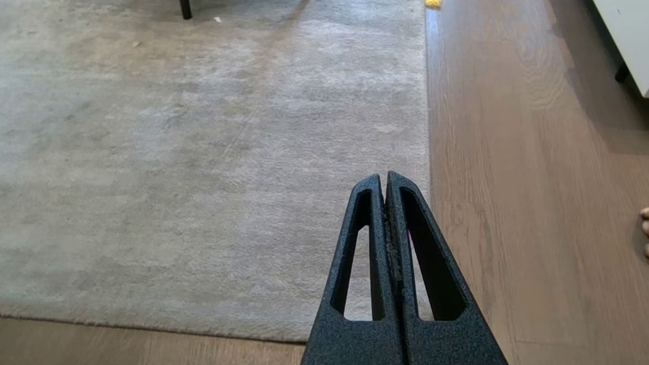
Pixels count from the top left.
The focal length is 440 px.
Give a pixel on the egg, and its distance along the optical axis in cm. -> I'd need a view that shows the egg, and this one doesn't.
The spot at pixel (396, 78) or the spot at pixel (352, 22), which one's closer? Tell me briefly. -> The spot at pixel (396, 78), I think.
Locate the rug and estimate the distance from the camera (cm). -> (185, 150), 104 centimetres
